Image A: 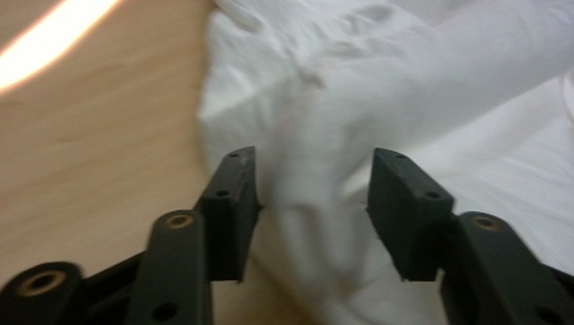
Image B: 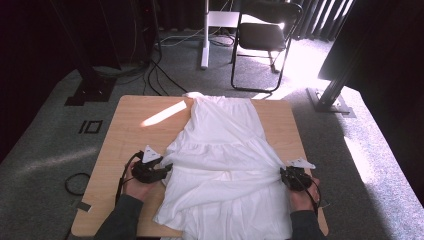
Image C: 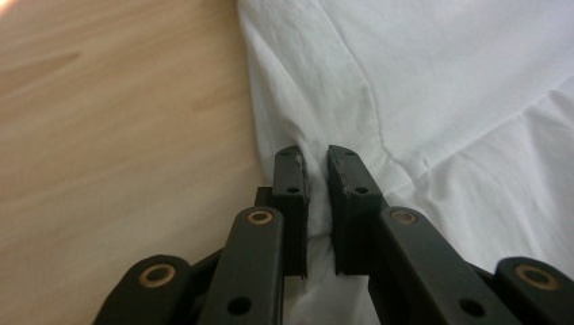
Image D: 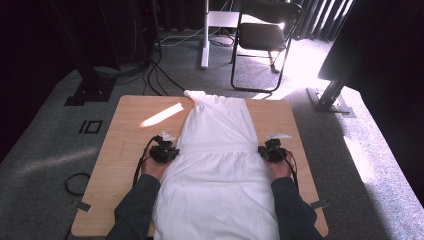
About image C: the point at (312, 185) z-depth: 3.8 in
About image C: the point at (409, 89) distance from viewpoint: 4.6 in
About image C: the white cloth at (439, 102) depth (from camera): 4.6 in
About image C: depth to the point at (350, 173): 3.3 in
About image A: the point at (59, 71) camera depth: 8.7 in
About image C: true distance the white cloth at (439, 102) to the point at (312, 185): 2.5 in
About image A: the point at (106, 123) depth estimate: 7.7 in
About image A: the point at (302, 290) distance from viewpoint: 5.1 in
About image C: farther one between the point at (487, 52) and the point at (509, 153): the point at (487, 52)
